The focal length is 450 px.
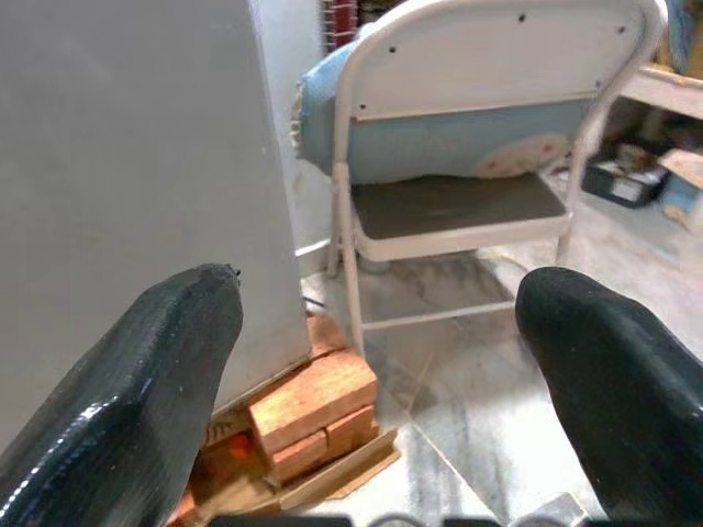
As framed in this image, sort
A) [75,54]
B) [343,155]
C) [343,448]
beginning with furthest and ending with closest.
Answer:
[343,448], [343,155], [75,54]

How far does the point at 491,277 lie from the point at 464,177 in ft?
1.497

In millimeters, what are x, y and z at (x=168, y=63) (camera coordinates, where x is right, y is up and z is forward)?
(-166, 180, 404)

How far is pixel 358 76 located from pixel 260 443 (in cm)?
56.2

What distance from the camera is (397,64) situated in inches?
20.64

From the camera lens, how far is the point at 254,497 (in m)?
0.764

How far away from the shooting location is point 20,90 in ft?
1.145

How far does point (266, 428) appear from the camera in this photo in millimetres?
687

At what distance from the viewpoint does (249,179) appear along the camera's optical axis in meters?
0.520

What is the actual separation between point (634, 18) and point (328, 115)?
375 millimetres

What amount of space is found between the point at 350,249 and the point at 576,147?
420mm

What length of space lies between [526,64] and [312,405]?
0.573 metres

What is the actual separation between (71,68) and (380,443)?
0.739m

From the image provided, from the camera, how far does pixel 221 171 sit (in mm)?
491

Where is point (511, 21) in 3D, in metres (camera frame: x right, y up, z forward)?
(0.173, 0.265, 0.491)

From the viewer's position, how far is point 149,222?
0.468 metres

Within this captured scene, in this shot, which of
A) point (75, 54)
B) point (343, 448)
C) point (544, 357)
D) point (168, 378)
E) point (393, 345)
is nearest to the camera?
point (168, 378)

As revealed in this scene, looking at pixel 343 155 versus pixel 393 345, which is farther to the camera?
pixel 393 345

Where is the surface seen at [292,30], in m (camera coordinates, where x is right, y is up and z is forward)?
(-0.117, 0.449, 0.867)

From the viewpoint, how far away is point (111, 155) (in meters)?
0.412

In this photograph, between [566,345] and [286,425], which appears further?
[286,425]

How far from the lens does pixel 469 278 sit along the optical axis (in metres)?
1.214

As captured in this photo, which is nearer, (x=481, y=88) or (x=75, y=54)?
(x=75, y=54)
